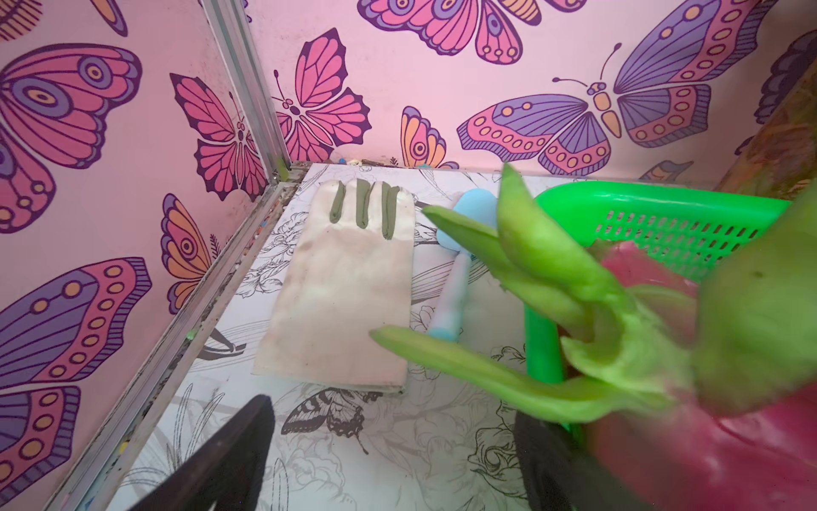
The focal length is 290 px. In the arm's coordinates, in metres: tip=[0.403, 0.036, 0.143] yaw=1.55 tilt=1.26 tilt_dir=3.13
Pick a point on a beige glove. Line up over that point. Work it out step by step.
Beige glove: at (344, 292)
Where the gripper would land: (402, 485)
Offset right in the picture ~ -0.055 m
Offset up in the picture ~ 0.142 m
Picture right, in the arm's axes = (cos(yaw), sin(yaw)) = (cos(1.55), sin(1.55)) = (0.021, 1.000)
Picture up, in the arm's axes = (-sin(yaw), cos(yaw)) = (-1.000, 0.021)
Move = offset right * picture right + offset up * picture up = -0.055 * (0.021, 1.000) + 0.142 * (-1.000, 0.021) = (-0.143, -0.052) m
Target = tip + move = (0.403, 0.036) + (-0.143, -0.052) = (0.260, -0.016) m
Length of the move = sqrt((-0.143)**2 + (-0.052)**2) = 0.152 m
Lined up before the move (within 0.02 m)? 0.152 >= 0.02, so no
